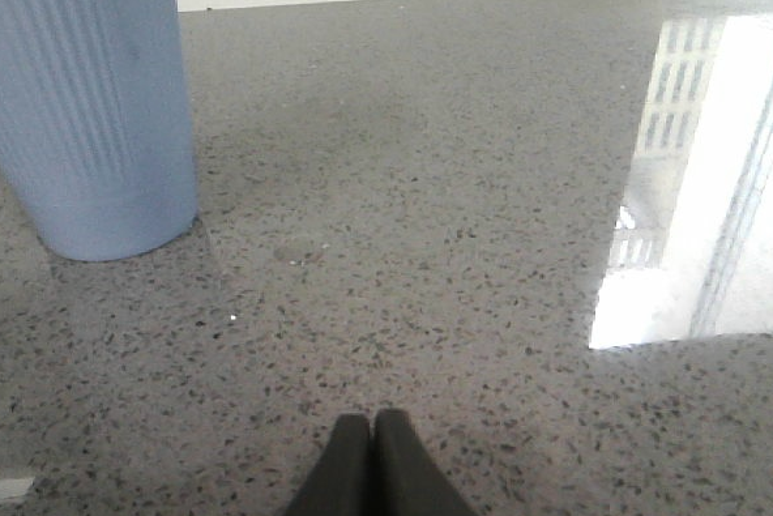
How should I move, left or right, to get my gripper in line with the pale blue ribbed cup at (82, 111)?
left
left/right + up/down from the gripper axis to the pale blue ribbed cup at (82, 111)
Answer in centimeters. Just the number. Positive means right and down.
[-8.5, -5.3]
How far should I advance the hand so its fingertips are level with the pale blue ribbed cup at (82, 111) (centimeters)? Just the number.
9.8
